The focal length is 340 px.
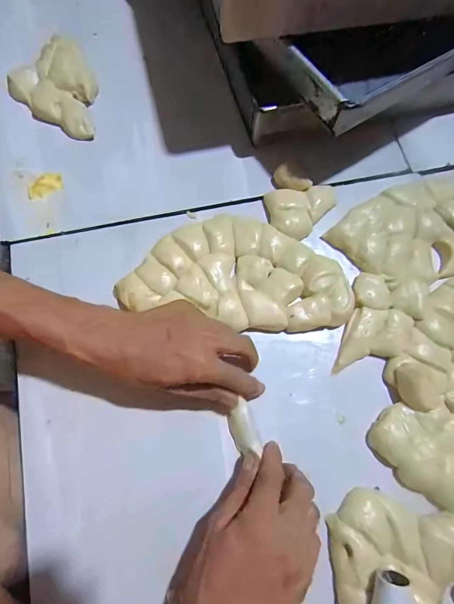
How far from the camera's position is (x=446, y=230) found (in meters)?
0.389

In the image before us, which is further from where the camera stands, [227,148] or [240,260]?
[227,148]

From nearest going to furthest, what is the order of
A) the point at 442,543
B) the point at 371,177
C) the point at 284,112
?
1. the point at 442,543
2. the point at 284,112
3. the point at 371,177

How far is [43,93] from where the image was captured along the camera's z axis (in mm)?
411

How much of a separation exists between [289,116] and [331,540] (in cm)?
42.9

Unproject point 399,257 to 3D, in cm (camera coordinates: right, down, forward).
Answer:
(19.4, -5.0, 37.8)

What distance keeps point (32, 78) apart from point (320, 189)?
37.7 centimetres

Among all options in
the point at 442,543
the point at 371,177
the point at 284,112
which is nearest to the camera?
the point at 442,543

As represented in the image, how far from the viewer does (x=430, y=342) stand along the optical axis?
34.8 centimetres

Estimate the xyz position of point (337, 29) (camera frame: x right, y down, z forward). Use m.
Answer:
(0.109, -0.270, 0.334)

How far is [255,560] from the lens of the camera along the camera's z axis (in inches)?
9.24

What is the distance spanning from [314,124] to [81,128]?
27.5 cm

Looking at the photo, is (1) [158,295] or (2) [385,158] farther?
(2) [385,158]

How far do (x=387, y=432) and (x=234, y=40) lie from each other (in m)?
0.400

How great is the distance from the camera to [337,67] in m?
0.372

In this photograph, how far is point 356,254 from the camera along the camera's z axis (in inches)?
14.91

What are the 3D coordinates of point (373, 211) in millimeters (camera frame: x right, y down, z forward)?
(169, -104, 389)

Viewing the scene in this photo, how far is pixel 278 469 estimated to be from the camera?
29.1 centimetres

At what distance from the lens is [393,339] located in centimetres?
34.6

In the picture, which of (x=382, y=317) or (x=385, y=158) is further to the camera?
(x=385, y=158)

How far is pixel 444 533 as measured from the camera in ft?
0.960

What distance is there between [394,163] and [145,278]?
0.340 metres

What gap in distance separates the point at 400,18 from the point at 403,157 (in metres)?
0.143
